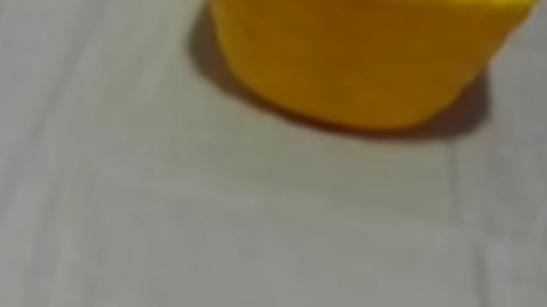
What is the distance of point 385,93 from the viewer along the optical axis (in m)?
0.34

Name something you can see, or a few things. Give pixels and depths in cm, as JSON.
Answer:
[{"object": "basket", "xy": [370, 40], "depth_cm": 30.8}]

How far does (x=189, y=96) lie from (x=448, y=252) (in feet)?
0.52

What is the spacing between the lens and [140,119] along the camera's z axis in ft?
1.14

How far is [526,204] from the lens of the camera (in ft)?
1.14

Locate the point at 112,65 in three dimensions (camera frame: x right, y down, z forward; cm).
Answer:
(-9.1, -5.1, 37.4)

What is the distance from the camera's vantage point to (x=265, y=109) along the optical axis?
0.37 meters

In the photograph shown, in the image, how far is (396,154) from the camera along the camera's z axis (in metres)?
0.36

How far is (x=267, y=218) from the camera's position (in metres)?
0.32

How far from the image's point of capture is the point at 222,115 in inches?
14.06

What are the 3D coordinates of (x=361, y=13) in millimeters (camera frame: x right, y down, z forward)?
(39, -63, 296)

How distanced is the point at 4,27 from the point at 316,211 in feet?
0.73

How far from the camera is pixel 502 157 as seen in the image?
0.37 meters

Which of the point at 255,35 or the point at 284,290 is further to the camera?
the point at 255,35

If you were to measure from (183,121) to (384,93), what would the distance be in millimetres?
103

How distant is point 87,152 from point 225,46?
0.09 m

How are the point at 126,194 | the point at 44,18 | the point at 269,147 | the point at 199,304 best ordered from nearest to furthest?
1. the point at 199,304
2. the point at 126,194
3. the point at 269,147
4. the point at 44,18

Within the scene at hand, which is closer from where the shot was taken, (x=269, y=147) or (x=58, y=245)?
(x=58, y=245)
